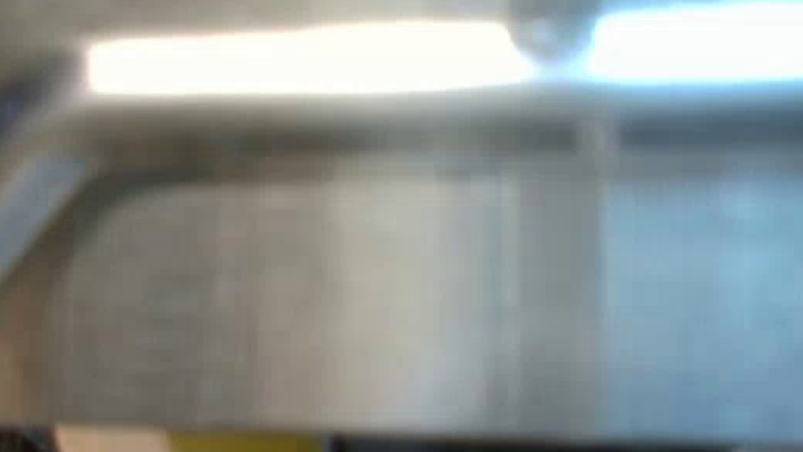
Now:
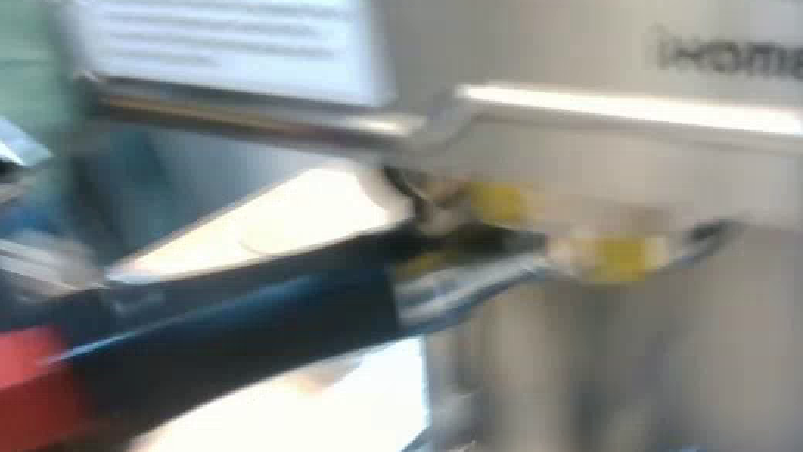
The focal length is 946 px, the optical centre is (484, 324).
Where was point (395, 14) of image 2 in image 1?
out of view
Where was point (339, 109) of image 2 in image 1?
out of view
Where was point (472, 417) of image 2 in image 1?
out of view
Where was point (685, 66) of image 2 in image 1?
out of view
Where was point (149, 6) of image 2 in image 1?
out of view
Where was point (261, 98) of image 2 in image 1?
out of view
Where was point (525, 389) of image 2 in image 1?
out of view
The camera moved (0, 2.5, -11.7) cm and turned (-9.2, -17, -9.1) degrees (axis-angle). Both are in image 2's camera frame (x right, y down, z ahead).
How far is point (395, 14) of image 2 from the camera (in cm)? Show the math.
Match in image 1: out of view, so can't triangulate
Depth by eye ≈ 15.9 cm
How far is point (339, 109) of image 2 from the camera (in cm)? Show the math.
Match in image 1: out of view, so can't triangulate
Depth by eye ≈ 17.5 cm
